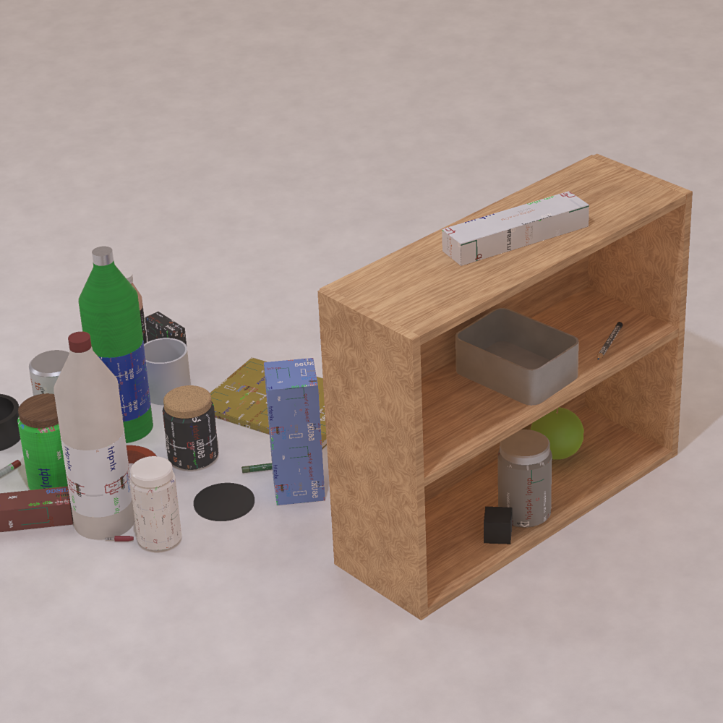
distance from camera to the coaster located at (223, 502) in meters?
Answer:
2.79 m.
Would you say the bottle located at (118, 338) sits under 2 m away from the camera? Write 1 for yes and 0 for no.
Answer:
0
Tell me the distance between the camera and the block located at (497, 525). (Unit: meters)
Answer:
2.65 m.
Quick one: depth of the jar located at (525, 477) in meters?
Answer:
2.64 m.
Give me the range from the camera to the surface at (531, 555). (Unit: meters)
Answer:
2.66 m.
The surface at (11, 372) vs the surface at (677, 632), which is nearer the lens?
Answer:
The surface at (677, 632).
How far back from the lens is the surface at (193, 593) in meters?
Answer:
2.62 m.
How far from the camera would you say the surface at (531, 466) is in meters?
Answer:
2.63 m.
